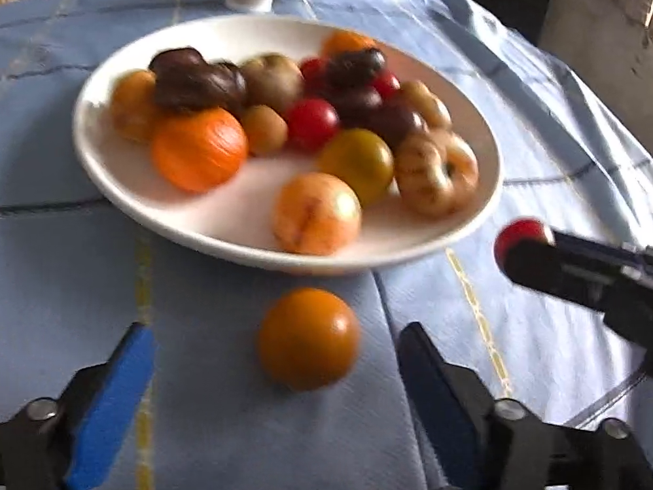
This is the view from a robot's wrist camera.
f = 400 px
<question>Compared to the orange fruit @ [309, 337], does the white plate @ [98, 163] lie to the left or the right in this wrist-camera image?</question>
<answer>Left.</answer>
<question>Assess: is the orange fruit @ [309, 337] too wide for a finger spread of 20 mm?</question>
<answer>Yes.</answer>
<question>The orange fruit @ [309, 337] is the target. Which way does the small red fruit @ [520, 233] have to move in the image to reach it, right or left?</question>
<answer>Left.</answer>
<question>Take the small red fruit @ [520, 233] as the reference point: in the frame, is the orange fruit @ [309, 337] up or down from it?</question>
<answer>Down.</answer>
